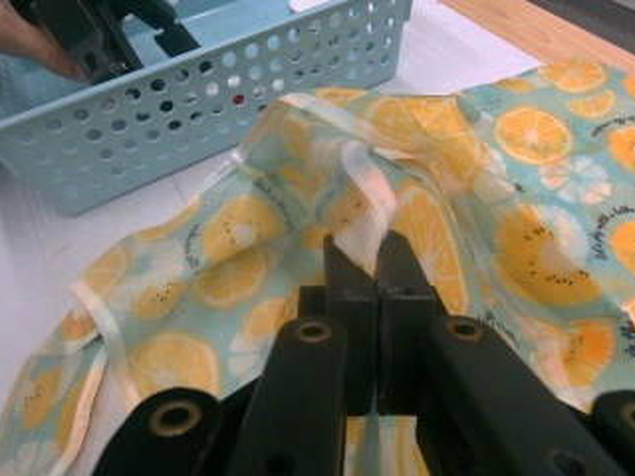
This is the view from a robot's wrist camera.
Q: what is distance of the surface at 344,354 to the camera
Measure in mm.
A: 67
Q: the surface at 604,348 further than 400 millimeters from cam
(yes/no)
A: No
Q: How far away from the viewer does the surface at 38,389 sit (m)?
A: 0.220
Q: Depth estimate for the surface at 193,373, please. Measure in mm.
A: 219
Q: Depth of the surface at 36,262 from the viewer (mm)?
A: 268
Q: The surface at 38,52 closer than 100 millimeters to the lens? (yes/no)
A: No
